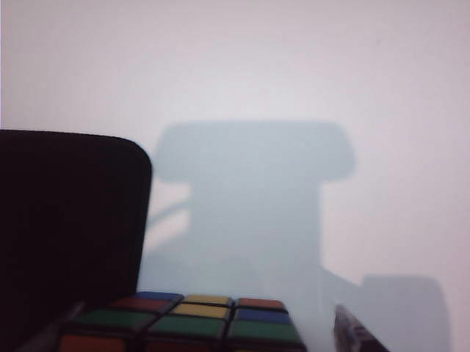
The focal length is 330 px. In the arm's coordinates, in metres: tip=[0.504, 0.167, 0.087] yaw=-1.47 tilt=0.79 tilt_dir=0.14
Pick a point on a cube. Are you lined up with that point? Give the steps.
Cube: pixel (184, 323)
Where the gripper would land if lowered straight down: (208, 304)
Gap right in the picture ≈ -0.005 m
Gap up in the picture ≈ -0.003 m
Picture right, in the arm's axes = (cos(yaw), sin(yaw)) = (cos(-1.47), sin(-1.47)) = (0.101, -0.995)
Picture up, in the arm's axes = (-sin(yaw), cos(yaw)) = (0.995, 0.101)
Move = gap right * picture right + gap up * picture up = -0.005 * (0.101, -0.995) + (-0.003) * (0.995, 0.101) = (-0.003, 0.005) m
New position = tip + move = (0.504, 0.167) + (-0.003, 0.005) = (0.501, 0.172) m
Length of the move = sqrt((-0.003)^2 + 0.005^2) = 0.006 m
Lined up (within 0.02 m)? 0.006 < 0.02, so yes
